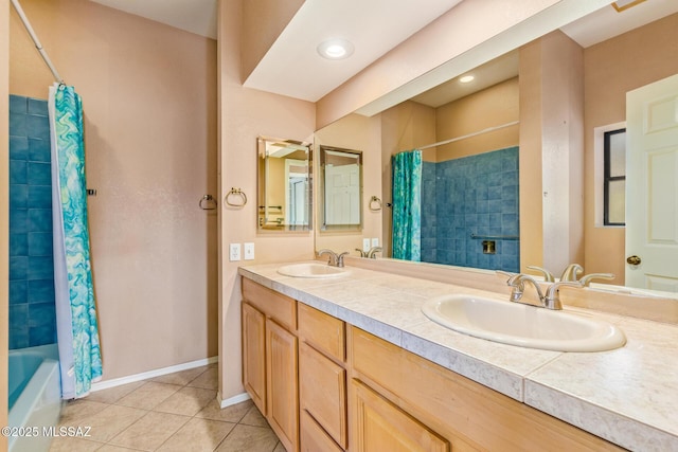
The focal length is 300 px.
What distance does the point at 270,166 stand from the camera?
2.19m

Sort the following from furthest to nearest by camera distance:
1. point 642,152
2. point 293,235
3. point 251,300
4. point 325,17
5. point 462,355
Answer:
point 293,235, point 251,300, point 325,17, point 642,152, point 462,355

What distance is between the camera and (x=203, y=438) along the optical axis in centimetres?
168

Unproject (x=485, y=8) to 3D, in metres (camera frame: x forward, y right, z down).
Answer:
(1.20, 0.58, -0.87)

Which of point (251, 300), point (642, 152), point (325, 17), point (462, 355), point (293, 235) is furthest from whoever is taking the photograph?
point (293, 235)

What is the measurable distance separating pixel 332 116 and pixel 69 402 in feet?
8.67

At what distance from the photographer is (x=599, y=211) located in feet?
3.26

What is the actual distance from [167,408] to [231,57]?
2366 mm

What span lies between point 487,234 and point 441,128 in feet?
1.96

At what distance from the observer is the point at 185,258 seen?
8.21 feet

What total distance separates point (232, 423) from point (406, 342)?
61.5 inches

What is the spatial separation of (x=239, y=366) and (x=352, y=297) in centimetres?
130

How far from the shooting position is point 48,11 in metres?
2.06

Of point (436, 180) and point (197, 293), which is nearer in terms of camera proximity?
point (436, 180)

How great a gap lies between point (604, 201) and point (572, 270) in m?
0.25

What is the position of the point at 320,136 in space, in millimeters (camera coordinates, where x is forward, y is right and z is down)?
(2369, -146, -708)

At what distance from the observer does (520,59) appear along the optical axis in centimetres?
121

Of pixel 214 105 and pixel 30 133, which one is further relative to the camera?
pixel 214 105

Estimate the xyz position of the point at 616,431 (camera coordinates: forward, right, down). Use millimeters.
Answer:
(458, 421, 312)

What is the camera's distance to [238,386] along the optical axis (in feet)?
6.68

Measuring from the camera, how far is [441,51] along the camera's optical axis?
1389 mm

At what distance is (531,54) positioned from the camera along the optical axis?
1176 mm

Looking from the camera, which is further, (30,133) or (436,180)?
(30,133)
